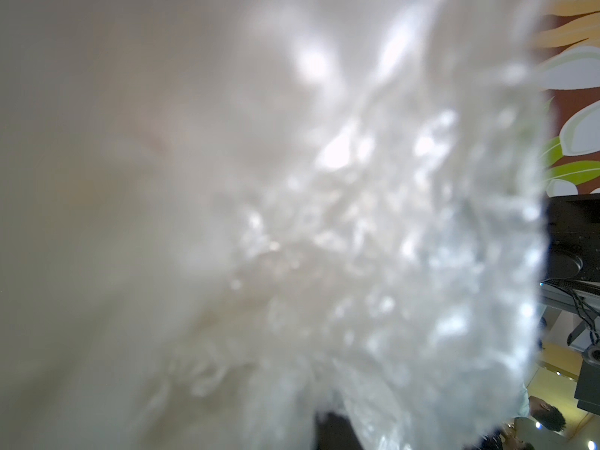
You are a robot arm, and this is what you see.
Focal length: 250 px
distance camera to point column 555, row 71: 39.7 centimetres.
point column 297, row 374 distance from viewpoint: 8.3 centimetres.
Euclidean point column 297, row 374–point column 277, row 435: 2.1 centimetres.
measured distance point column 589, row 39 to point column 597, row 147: 16.7 centimetres.
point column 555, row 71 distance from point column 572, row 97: 5.0 centimetres.
